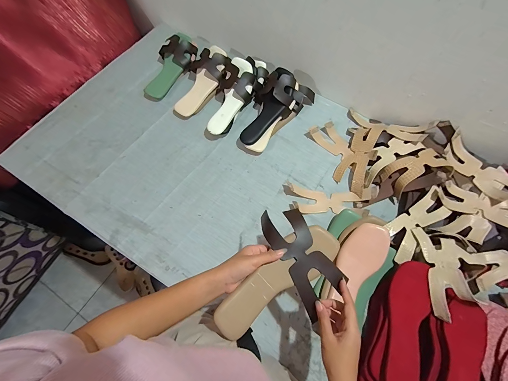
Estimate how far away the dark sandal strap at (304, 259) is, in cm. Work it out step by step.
Edge pixels: (260, 217), (317, 320)
Real size ≈ 20.4 cm
Apparent size = sqrt((317 - 260)^2 + (320 - 217)^2) = 118 px
Focal length ≈ 250 px
Depth = focal length * real size / apparent size = 250 * 20.4 / 118 = 43.2 cm
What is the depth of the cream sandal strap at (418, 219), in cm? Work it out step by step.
Edge pixels: (394, 260), (452, 212)
Real size ≈ 17.2 cm
Apparent size = sqrt((452 - 394)^2 + (260 - 212)^2) = 75 px
Depth = focal length * real size / apparent size = 250 * 17.2 / 75 = 57.3 cm
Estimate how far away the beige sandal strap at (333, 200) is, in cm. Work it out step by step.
Edge pixels: (288, 187), (364, 200)
Real size ≈ 19.5 cm
Apparent size = sqrt((364 - 288)^2 + (200 - 187)^2) = 77 px
Depth = focal length * real size / apparent size = 250 * 19.5 / 77 = 63.3 cm
